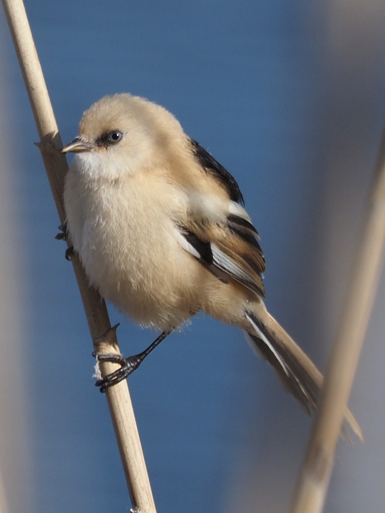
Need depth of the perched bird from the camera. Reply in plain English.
I'd estimate 28.9 cm.
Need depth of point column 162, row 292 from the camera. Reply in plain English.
I'd estimate 29.3 cm.
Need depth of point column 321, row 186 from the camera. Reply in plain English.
I'd estimate 19.4 cm.
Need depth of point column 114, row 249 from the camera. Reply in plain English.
I'd estimate 28.1 cm.
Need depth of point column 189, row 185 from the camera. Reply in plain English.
I'd estimate 29.3 cm.
